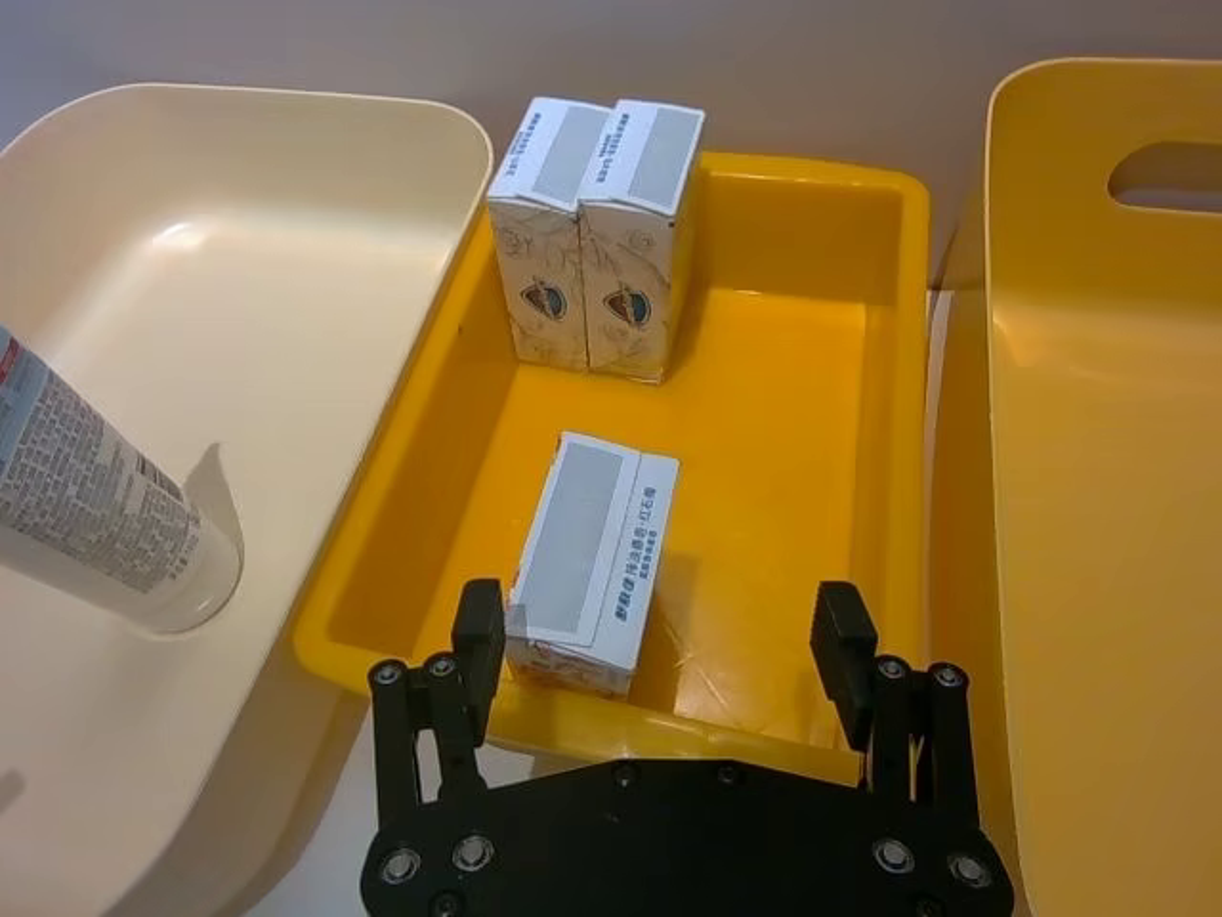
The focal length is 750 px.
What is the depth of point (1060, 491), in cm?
30.4
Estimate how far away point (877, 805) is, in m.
0.113
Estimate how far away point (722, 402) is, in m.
0.337
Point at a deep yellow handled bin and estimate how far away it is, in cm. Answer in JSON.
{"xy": [1075, 583], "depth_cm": 28.5}
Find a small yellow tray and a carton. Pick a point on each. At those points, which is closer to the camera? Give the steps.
Small yellow tray: pixel (787, 409), depth ≈ 33.2 cm
Carton: pixel (638, 182), depth ≈ 26.4 cm
Compare the depths: 26.4 < 33.2
Answer: carton
